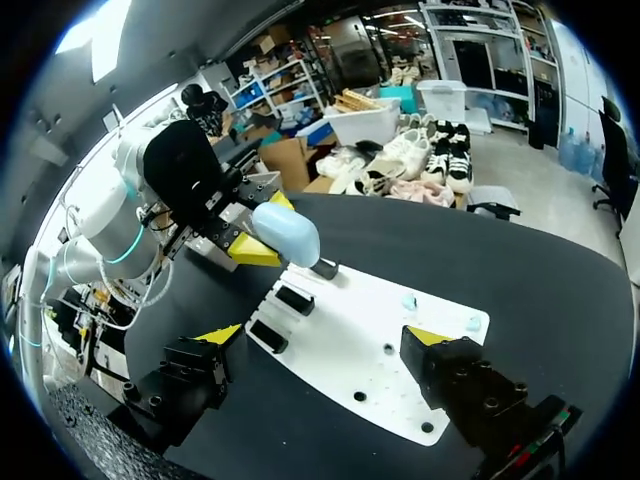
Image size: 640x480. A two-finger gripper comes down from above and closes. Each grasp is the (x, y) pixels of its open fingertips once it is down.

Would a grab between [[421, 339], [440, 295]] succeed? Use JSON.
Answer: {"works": false, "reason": "misses"}

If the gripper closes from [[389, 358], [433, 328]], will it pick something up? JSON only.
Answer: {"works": false, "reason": "misses"}

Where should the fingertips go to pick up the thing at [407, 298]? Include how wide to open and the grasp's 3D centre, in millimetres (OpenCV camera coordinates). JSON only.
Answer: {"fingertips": [[393, 308], [423, 309]], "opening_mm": 34, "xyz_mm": [95, 65, 219]}

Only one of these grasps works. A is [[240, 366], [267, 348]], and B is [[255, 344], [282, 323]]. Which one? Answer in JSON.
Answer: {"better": "B", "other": "finger_hits_object"}

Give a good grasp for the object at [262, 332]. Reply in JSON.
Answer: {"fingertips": [[263, 351], [283, 326]]}

